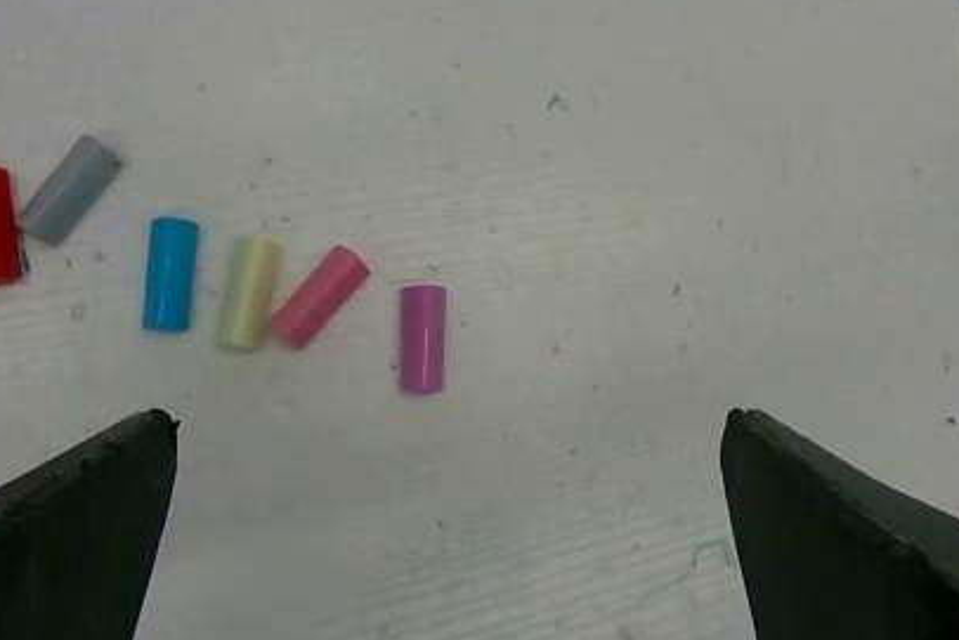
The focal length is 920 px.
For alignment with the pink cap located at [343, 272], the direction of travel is left.
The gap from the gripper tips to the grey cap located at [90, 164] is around 15 cm.
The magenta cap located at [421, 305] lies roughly 12 cm from the fingertips.
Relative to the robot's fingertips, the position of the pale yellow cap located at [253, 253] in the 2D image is higher.
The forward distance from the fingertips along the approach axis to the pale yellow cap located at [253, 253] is 9 cm.
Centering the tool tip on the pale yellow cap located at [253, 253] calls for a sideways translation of 6 cm to the left.
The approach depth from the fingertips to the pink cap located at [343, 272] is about 9 cm.
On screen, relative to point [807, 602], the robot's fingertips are higher.
